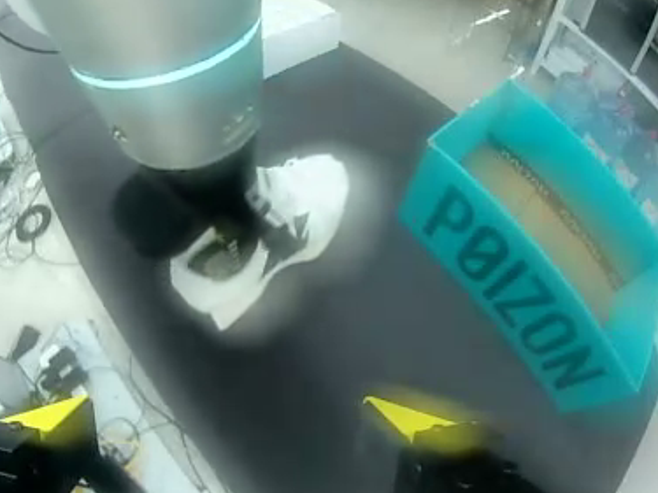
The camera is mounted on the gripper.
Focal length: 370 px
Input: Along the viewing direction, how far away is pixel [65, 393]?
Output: about 851 mm
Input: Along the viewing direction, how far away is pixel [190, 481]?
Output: about 851 mm
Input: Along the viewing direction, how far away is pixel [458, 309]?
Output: about 491 mm
